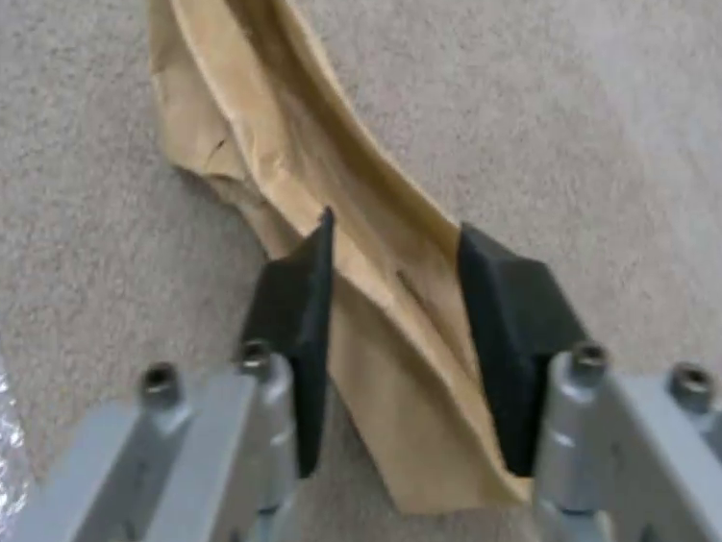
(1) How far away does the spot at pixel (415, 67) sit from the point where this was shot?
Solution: 22.7 cm
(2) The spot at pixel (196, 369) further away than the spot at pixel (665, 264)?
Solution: No
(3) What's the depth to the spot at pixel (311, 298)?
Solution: 9.8 cm
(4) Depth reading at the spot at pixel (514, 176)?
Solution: 22.8 cm
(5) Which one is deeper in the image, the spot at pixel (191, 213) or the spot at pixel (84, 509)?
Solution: The spot at pixel (191, 213)
